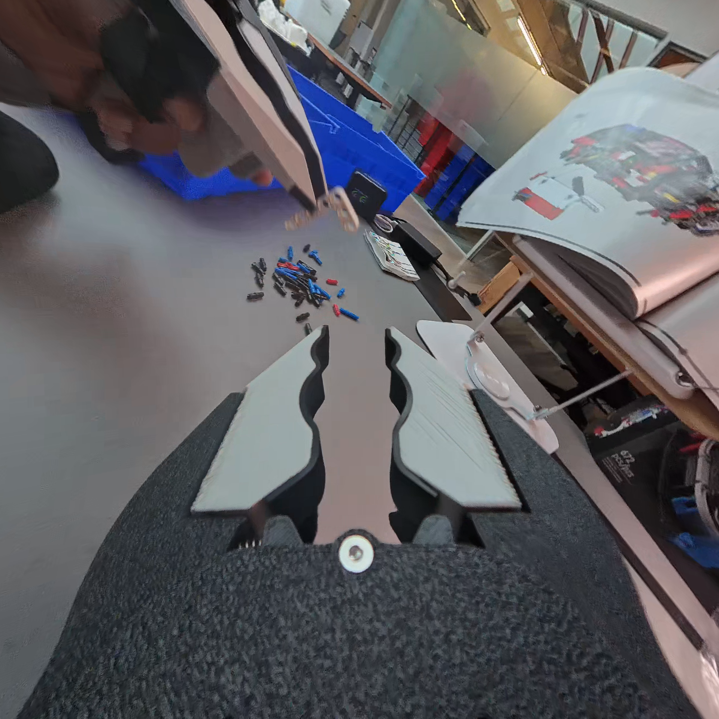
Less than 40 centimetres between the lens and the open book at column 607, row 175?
yep
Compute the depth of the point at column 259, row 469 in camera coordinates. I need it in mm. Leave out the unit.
70
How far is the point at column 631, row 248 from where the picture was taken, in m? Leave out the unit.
0.241
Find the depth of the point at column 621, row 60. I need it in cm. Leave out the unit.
312.9
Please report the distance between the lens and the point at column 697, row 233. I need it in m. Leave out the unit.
0.232
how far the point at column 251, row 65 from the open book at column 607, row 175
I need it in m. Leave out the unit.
0.310
